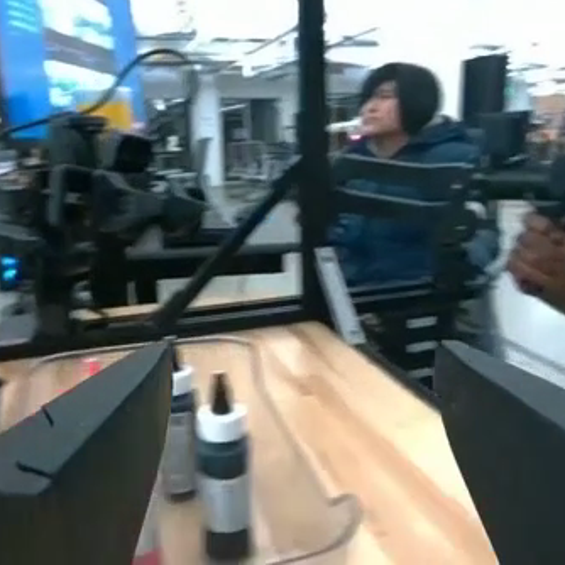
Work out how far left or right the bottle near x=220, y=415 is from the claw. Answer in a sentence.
The horizontal offset in the image from the tool tip to the bottle near x=220, y=415 is 0.033 m left.

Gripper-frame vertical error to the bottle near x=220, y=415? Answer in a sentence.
Looking through the wrist camera, the vertical separation between the gripper's forward line and the bottle near x=220, y=415 is 0.143 m down.

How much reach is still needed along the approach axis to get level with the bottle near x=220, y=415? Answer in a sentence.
The axial distance from the jaws to the bottle near x=220, y=415 is 0.185 m.

